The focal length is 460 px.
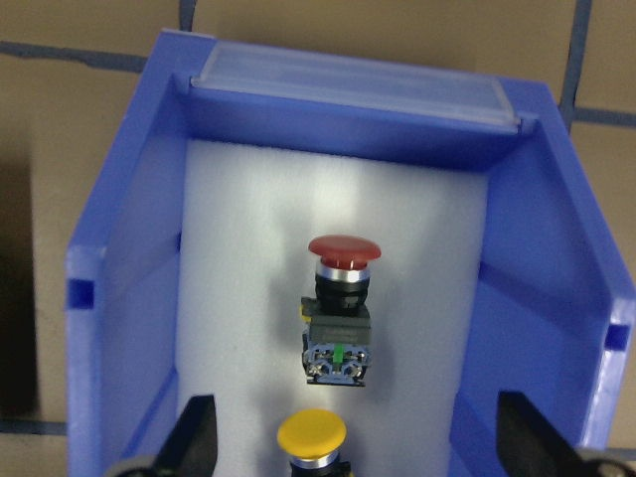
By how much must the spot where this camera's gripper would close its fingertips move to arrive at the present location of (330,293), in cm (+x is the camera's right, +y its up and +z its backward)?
(-0.6, 2.9, -8.0)

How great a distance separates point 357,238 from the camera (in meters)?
0.26

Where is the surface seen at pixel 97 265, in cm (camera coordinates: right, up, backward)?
(-7.3, -0.9, -15.3)

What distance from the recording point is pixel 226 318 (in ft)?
0.88

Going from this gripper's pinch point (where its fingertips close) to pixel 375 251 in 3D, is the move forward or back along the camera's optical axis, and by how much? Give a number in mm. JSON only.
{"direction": "forward", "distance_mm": 87}

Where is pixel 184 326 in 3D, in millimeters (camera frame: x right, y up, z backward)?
(-79, -51, -268)

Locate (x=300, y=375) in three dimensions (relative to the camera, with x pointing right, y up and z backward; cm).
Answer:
(-1.2, -8.2, -27.9)

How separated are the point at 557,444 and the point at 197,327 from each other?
0.665 feet

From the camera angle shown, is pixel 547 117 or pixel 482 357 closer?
pixel 547 117

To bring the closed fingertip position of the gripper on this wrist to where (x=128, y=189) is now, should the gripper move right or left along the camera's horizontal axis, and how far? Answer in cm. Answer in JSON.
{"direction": "left", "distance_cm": 8.2}

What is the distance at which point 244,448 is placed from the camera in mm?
284

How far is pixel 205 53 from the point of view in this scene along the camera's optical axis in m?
0.22

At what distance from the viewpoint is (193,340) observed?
0.27 metres

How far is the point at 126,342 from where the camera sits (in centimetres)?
18.5

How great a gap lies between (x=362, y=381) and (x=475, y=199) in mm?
122

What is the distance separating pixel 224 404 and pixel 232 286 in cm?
7.4

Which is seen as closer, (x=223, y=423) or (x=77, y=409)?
(x=77, y=409)

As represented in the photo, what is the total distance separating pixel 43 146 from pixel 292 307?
7.05 inches

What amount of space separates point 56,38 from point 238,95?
0.455ft

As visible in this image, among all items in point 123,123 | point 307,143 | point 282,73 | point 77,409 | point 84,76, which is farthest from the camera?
point 84,76

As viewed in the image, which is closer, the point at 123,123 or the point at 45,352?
the point at 123,123

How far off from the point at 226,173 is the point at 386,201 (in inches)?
3.60

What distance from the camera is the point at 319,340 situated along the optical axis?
0.24m

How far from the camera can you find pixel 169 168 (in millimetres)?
220

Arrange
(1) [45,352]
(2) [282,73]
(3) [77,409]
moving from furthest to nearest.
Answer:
(1) [45,352], (2) [282,73], (3) [77,409]

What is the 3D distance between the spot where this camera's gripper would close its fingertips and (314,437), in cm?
11.1

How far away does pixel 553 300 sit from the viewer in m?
0.20
